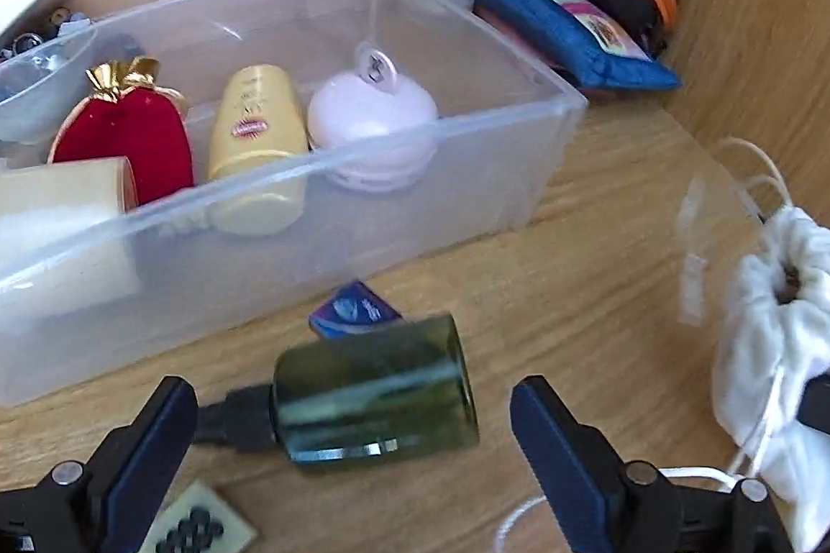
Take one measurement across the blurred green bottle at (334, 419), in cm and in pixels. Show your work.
Actual size ~ 3.8 cm
Edge pixels: (317, 340), (344, 466)
Apparent size = sqrt((344 - 317)**2 + (466 - 340)**2) = 129 px
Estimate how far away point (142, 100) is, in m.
0.189
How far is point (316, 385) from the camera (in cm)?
12.0
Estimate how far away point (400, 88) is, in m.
0.188
